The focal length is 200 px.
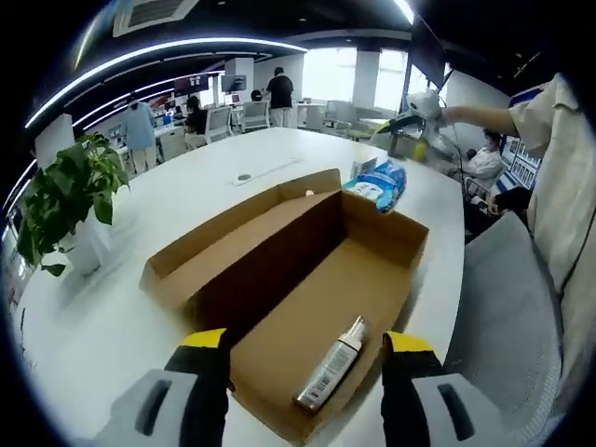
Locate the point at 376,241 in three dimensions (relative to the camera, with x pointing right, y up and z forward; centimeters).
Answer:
(11.4, 0.2, 31.1)

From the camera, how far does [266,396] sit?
0.161 m

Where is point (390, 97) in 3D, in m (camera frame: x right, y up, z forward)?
(1.782, 3.124, 3.077)

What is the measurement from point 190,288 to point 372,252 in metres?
0.277

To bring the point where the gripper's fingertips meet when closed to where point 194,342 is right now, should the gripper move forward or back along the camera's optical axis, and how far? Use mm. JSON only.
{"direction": "back", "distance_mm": 44}

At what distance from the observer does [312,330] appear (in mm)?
225

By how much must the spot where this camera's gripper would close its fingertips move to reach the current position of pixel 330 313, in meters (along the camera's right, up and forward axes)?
(0.032, -0.041, 0.118)

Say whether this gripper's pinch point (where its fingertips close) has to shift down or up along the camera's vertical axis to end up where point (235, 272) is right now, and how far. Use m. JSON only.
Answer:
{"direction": "up", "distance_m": 0.021}

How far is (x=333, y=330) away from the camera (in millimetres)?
225

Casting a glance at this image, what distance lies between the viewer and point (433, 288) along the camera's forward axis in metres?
0.275

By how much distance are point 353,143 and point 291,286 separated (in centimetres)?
85.5

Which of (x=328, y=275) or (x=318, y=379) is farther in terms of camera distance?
(x=328, y=275)

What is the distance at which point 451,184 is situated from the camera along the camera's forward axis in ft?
2.055

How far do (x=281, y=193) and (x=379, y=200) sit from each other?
0.205m

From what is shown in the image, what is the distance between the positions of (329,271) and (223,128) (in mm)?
2726

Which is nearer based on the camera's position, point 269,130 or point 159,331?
point 159,331

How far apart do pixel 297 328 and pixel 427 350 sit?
172 millimetres

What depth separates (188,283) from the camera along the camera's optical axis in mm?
182

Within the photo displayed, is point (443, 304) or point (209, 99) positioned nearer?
point (443, 304)

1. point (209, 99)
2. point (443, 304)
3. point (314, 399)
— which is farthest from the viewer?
point (209, 99)

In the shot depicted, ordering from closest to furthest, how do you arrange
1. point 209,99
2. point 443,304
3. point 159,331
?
point 159,331
point 443,304
point 209,99

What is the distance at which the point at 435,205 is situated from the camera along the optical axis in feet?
1.564

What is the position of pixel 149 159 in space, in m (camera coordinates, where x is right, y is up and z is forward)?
(-2.062, 1.086, 1.766)

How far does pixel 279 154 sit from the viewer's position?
69.0 cm

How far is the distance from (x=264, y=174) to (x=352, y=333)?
1.608 ft

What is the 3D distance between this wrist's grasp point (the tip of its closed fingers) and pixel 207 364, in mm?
72

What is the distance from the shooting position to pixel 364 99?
11.151ft
